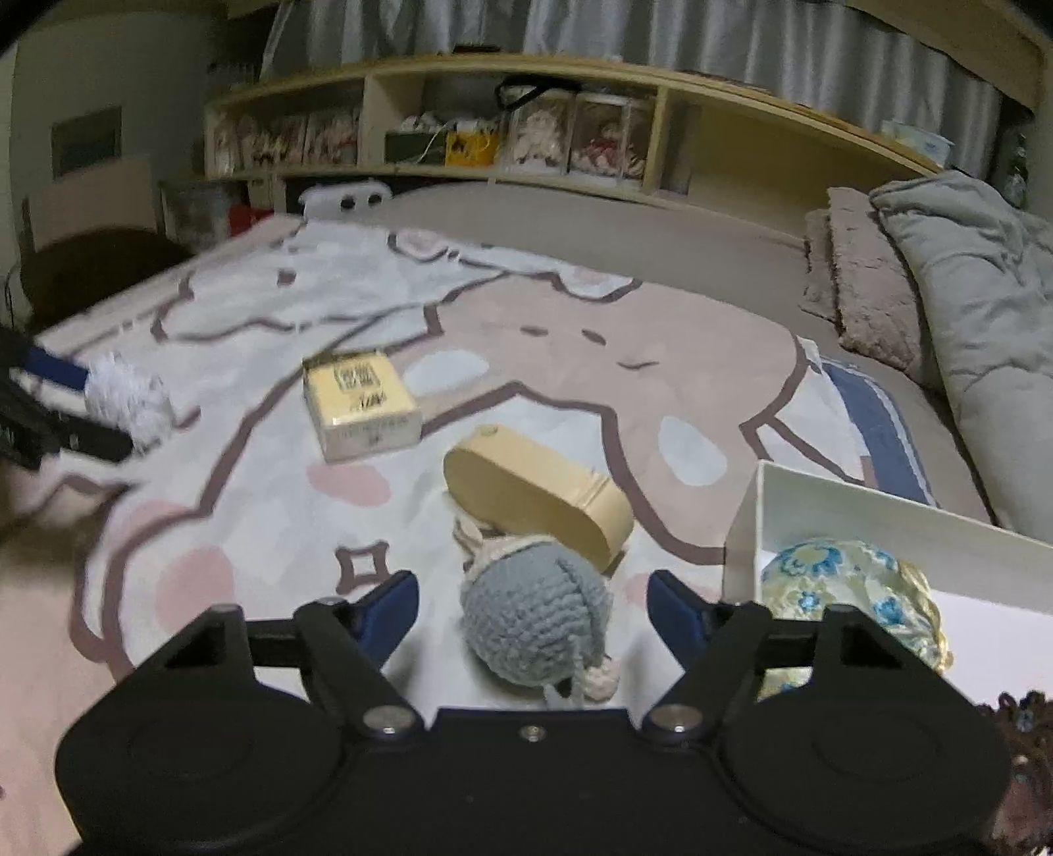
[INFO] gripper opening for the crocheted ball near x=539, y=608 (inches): 2.0
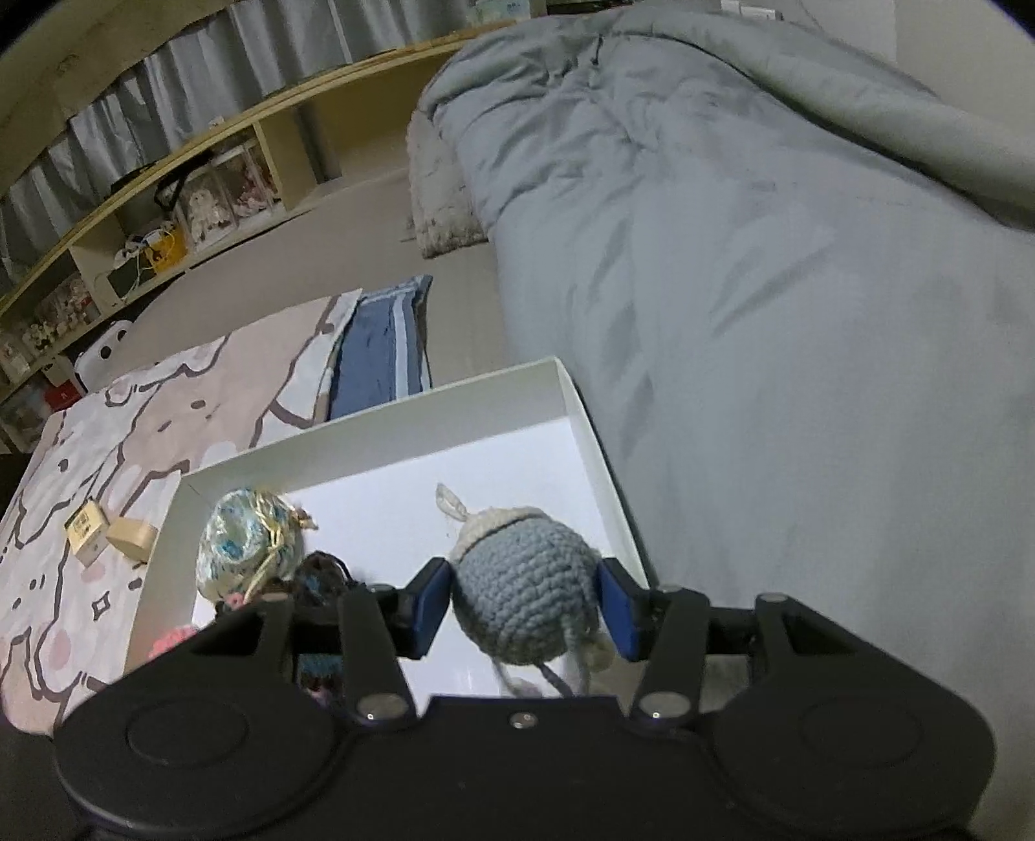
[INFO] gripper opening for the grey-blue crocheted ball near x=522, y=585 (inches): 1.6
